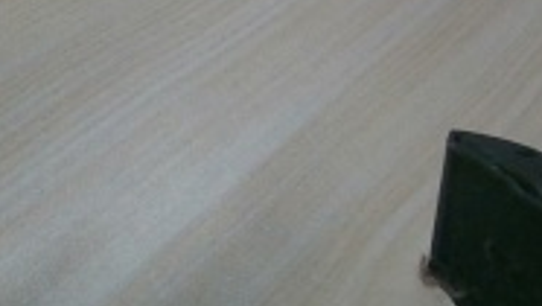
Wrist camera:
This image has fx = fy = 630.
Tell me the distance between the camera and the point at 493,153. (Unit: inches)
Looks like 3.7 in.
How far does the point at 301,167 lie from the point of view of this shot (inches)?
Maybe 6.1 in.
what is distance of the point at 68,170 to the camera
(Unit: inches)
About 5.3 in from the camera.
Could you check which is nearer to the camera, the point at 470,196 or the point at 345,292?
The point at 470,196, by the look of it.
